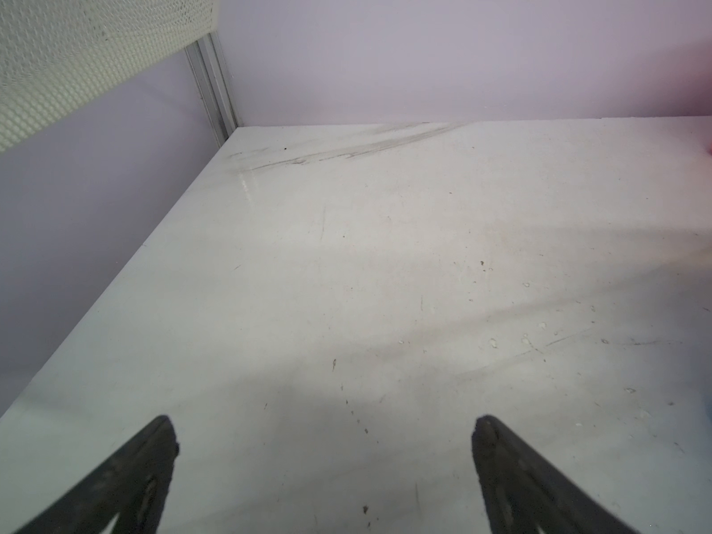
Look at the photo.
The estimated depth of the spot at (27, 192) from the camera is 23.1 cm.
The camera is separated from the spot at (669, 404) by 16.7 cm.
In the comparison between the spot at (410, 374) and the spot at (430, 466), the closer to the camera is the spot at (430, 466).
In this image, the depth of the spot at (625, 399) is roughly 16.9 cm.
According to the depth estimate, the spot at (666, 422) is 16.2 cm from the camera.
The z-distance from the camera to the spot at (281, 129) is 41.8 cm.
